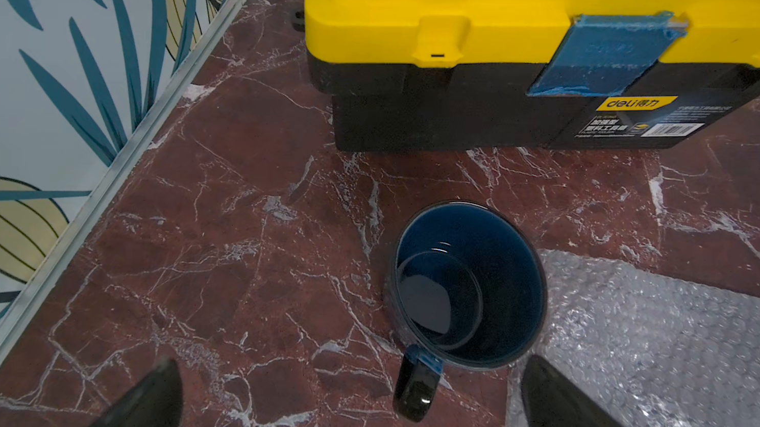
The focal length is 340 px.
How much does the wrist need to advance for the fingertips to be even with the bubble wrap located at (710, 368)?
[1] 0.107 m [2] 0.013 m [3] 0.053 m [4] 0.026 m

[1] 0.107 m

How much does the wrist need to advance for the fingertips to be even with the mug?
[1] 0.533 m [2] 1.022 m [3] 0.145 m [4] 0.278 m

[3] 0.145 m

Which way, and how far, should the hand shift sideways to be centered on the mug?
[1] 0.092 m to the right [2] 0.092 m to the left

[1] 0.092 m to the right

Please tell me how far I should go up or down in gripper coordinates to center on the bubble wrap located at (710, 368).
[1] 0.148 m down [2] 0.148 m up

[1] 0.148 m down

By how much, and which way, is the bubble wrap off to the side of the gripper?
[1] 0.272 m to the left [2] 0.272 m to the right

[2] 0.272 m to the right

